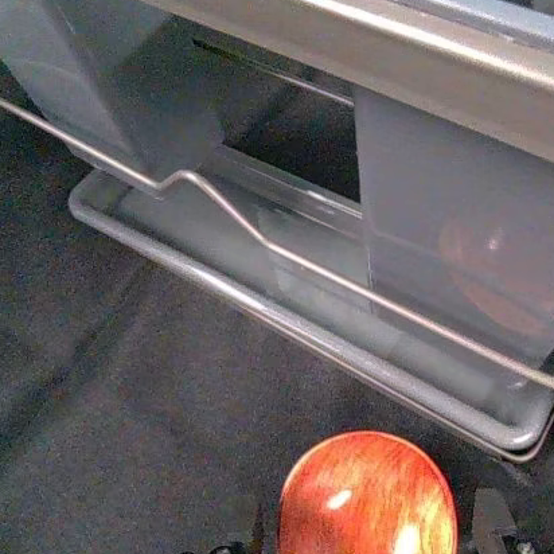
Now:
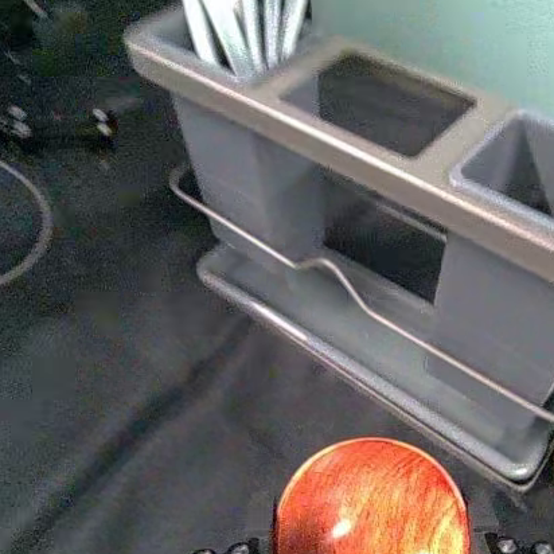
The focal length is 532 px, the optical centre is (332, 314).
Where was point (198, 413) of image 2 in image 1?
[89, 400]
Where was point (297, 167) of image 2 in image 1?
[137, 24]
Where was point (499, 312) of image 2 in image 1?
[462, 226]
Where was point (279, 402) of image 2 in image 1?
[193, 373]
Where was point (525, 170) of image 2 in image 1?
out of view
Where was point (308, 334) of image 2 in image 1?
[224, 279]
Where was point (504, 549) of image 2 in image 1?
on the gripper
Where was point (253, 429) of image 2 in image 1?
[162, 413]
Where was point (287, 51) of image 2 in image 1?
out of view
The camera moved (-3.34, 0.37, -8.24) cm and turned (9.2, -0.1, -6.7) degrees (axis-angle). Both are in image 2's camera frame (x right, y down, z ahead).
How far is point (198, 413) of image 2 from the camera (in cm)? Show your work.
Match in image 1: (89, 400)
Lens distortion: small
Corrected for the turn = (89, 400) rotated by (-9.2, 0.1, 6.7) degrees = (68, 460)
Parallax in x = 68 - 198 = -130 px
Pixels from centre = 68 - 332 = -264 px
Depth = (focal length * move right - pixels from centre * move ahead) / parallax = (532 * (-3.34) - (-264) * (-8.24)) / (-130) = (-1776.88 - 2175.36) / (-130) = -3952.24 / (-130) = 30.4 cm
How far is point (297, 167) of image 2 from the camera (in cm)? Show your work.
Match in image 1: (137, 24)
Lens distortion: small
Corrected for the turn = (137, 24) rotated by (-9.2, 0.1, 6.7) degrees = (180, 108)
Parallax in x = 180 - 297 = -117 px
Pixels from centre = 180 - 332 = -152 px
Depth = (focal length * move right - pixels from centre * move ahead) / parallax = (532 * (-3.34) - (-152) * (-8.24)) / (-117) = (-1776.88 - 1252.48) / (-117) = -3029.36 / (-117) = 25.9 cm
